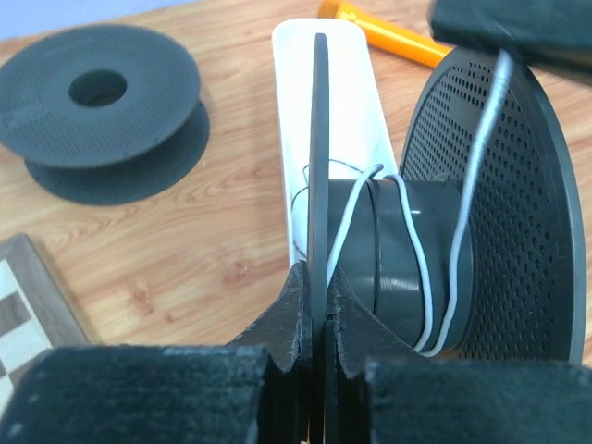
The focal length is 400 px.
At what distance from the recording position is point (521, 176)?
0.117 meters

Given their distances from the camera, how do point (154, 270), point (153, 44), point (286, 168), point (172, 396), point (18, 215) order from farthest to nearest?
point (153, 44) → point (18, 215) → point (154, 270) → point (286, 168) → point (172, 396)

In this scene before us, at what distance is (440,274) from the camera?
0.490 feet

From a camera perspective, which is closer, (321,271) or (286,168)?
(321,271)

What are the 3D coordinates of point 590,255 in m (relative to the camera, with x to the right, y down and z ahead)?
(0.315, 0.036, 0.403)

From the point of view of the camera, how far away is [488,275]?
13.6 cm

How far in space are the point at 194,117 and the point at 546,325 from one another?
43.9cm

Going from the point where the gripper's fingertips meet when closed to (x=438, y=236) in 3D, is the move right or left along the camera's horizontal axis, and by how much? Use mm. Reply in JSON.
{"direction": "right", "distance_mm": 48}

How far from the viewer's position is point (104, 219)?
411 millimetres

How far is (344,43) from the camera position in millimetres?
452

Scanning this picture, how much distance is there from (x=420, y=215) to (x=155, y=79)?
0.355m

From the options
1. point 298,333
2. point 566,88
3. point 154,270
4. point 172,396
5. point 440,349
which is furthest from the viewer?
point 566,88

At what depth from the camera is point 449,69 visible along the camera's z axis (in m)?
0.176

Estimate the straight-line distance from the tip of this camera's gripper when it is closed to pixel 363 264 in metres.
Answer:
0.017

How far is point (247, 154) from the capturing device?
458mm

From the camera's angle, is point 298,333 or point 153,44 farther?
point 153,44

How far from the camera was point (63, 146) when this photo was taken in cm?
37.1

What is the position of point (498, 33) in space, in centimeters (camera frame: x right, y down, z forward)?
(5.3, -4.9, 10.1)

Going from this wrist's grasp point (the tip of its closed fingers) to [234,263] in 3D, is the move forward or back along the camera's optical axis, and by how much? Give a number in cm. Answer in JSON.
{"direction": "forward", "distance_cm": 24.1}

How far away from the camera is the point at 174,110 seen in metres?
0.398

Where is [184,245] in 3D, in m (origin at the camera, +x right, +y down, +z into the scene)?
(-0.108, 0.023, 0.399)

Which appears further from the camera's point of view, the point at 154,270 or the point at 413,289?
the point at 154,270

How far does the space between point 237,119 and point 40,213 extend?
0.747 ft

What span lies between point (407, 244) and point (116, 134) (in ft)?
1.052

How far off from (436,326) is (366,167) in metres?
0.232

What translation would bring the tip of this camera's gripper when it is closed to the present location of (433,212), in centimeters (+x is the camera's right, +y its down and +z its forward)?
(4.7, -2.3, 1.2)
